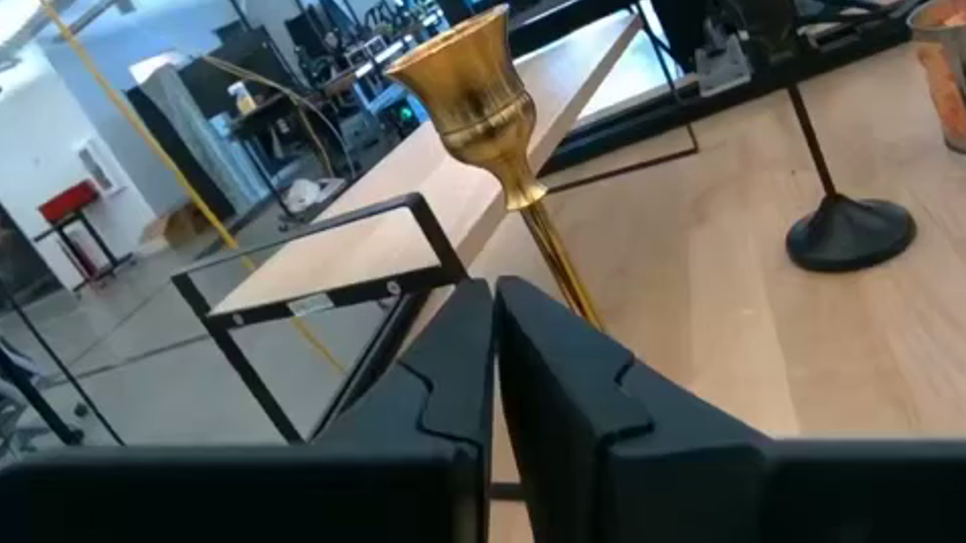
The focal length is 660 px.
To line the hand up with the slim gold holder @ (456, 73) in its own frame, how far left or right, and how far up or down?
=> left: 0.3 centimetres, up: 2.8 centimetres
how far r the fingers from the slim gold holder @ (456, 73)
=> approx. 5.9 centimetres
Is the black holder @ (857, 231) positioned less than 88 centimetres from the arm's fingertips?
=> yes
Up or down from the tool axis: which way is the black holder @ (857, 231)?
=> down
